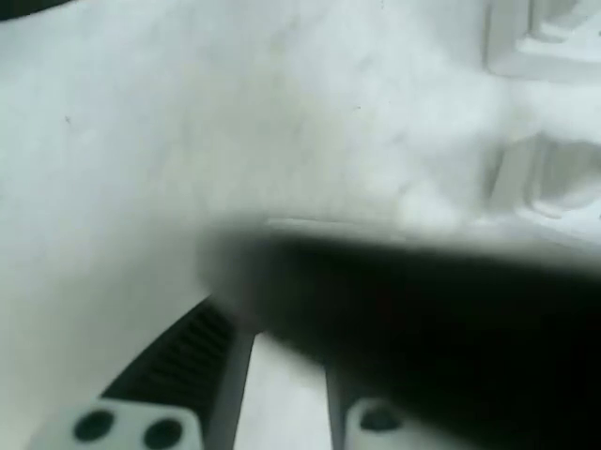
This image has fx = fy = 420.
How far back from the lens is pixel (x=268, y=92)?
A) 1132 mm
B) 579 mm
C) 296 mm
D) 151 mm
D
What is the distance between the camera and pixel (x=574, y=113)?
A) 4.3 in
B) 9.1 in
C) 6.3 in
C
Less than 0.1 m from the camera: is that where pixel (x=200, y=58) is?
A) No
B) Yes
A
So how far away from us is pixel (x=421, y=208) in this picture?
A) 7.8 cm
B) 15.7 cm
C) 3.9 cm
B
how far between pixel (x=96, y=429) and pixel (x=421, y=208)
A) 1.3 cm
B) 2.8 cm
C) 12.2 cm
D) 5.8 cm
C
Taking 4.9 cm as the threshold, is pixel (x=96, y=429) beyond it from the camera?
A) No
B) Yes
B
